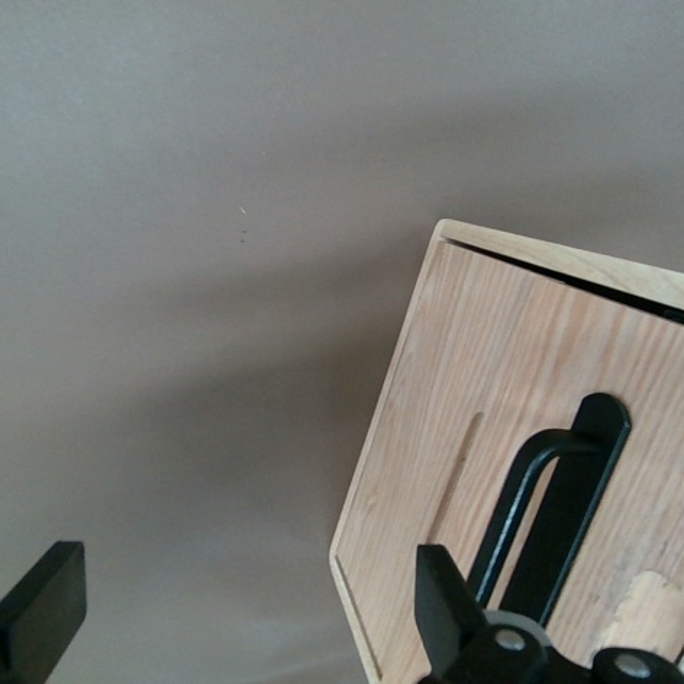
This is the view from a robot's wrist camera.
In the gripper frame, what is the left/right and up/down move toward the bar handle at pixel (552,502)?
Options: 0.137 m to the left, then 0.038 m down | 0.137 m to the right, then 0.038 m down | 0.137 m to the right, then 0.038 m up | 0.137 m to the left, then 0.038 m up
0.137 m to the right, then 0.038 m down
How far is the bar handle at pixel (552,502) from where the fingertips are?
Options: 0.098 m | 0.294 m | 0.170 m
0.170 m
